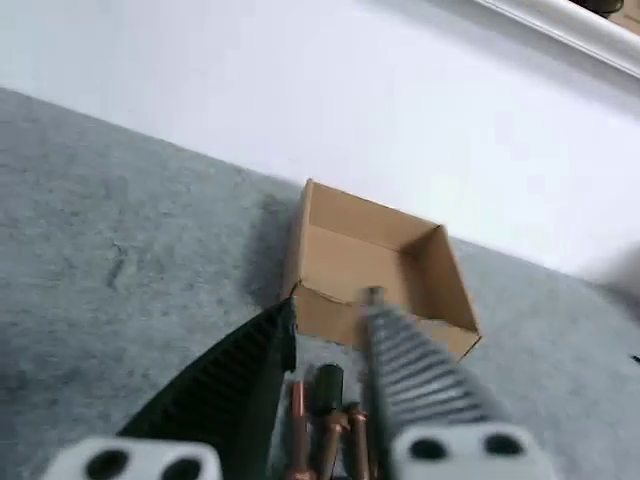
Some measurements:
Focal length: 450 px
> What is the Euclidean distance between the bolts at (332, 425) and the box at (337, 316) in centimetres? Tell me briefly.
Close to 8 cm.
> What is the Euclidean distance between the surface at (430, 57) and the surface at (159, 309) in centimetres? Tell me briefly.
Close to 34 cm.
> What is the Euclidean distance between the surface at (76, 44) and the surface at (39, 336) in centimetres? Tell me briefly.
Close to 31 cm.
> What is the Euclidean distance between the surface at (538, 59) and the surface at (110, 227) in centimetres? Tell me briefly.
Close to 42 cm.
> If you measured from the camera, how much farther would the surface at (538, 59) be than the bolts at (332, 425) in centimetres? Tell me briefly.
My estimate is 16 cm.
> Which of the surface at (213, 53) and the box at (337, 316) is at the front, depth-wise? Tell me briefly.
Should be the box at (337, 316).
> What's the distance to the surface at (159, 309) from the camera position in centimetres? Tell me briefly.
Depth: 32 cm.
